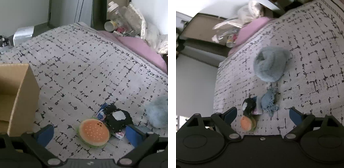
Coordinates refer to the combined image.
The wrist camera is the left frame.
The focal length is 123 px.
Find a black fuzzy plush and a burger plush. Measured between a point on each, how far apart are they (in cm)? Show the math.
Black fuzzy plush: at (117, 119), depth ≈ 21.6 cm
Burger plush: at (94, 132), depth ≈ 20.6 cm
Difference across the image ≈ 4.8 cm
Depth difference = 21.6 - 20.6 = 1.0 cm
Straight-line distance = sqrt(difference across the image^2 + depth difference^2) = sqrt(4.8^2 + 1.0^2) = 4.9 cm
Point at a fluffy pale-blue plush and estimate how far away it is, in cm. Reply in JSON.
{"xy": [162, 112], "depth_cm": 22.7}
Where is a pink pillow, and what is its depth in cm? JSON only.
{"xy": [140, 48], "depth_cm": 46.4}
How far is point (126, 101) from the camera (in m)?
0.292
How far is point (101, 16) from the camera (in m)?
0.535
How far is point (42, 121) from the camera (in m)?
0.228
